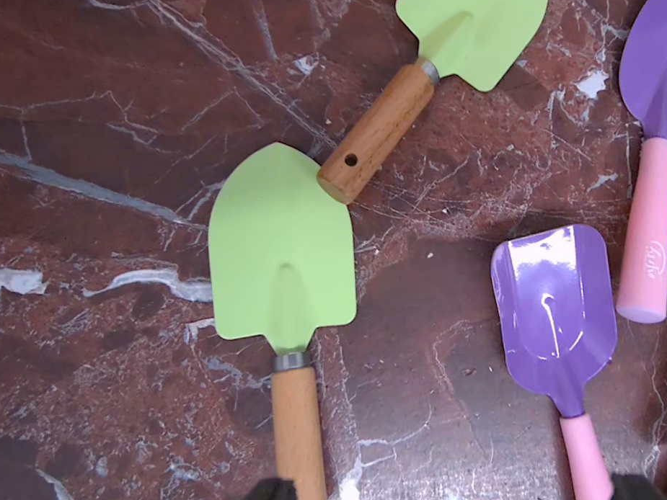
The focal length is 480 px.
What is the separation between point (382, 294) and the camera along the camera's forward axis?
0.28m

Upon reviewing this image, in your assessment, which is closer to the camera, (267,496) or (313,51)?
(267,496)

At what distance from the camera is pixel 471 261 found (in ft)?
0.90

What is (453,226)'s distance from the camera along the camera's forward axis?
276 millimetres

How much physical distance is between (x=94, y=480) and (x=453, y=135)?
255 millimetres

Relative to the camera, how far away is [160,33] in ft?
0.96

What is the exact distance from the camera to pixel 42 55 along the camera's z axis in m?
0.30

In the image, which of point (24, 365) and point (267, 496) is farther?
point (24, 365)

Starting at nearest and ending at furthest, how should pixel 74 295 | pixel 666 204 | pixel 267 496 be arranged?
pixel 267 496, pixel 666 204, pixel 74 295

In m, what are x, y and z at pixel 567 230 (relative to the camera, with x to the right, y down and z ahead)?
(0.130, -0.010, 0.248)

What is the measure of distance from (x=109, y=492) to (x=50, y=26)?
0.23 m

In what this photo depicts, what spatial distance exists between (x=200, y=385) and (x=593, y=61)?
28.7 cm

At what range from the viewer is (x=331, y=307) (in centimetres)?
27.6

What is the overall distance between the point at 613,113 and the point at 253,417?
0.27 meters

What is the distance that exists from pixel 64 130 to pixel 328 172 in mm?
146

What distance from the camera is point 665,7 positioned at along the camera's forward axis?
0.824ft

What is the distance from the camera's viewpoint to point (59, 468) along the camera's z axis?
11.49 inches

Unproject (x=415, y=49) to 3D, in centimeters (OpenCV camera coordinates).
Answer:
(5.0, -11.1, 27.9)

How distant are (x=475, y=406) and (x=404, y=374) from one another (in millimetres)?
45

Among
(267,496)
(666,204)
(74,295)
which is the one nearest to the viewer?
(267,496)

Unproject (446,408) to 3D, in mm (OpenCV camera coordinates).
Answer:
(66, 85, 274)

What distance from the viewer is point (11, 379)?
0.29 meters

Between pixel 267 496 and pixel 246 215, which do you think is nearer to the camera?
pixel 267 496
